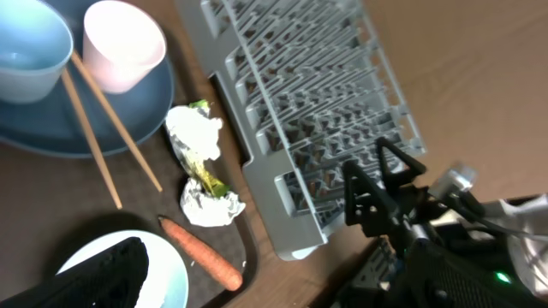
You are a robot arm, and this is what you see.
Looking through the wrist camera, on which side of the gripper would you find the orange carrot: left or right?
left
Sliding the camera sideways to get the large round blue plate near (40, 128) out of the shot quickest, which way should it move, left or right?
right
